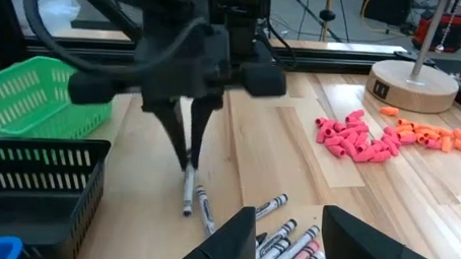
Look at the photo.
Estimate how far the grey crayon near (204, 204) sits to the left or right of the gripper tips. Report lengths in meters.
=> left: 0.064
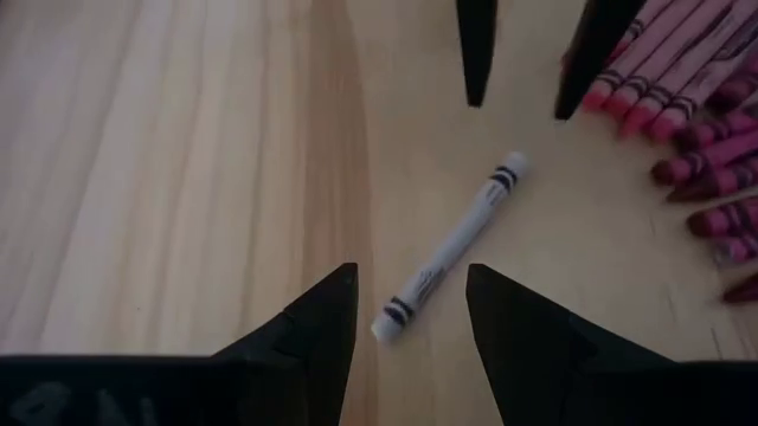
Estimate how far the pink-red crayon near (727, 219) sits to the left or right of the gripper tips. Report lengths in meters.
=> right: 0.096
